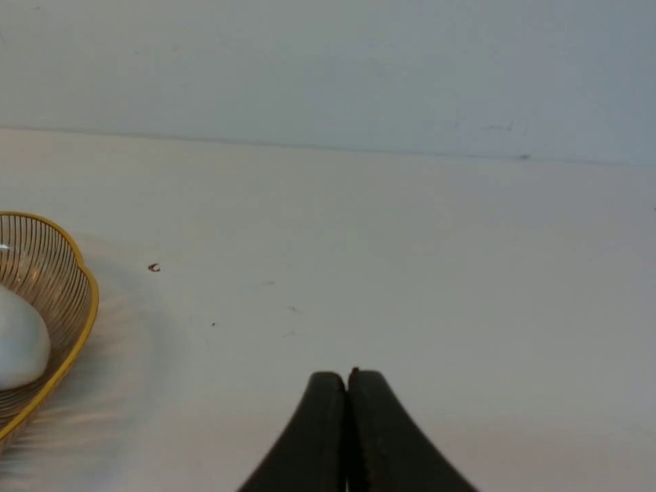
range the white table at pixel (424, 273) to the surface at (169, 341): 17.9cm
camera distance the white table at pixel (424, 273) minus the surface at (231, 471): 13.6cm
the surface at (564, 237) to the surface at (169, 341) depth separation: 11.4cm
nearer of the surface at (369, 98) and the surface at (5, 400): The surface at (5, 400)
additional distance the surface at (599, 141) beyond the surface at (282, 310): 17.5cm
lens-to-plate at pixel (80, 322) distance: 33.8cm
